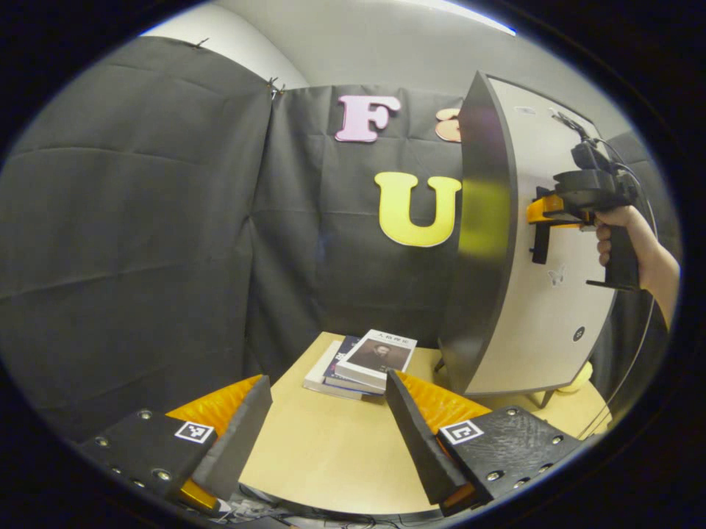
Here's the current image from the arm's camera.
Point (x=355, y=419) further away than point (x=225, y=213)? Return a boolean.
false
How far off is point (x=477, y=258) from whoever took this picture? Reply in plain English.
I'd say 494 millimeters.
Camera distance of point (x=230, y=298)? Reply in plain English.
810 millimeters.
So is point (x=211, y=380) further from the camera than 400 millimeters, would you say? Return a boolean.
true
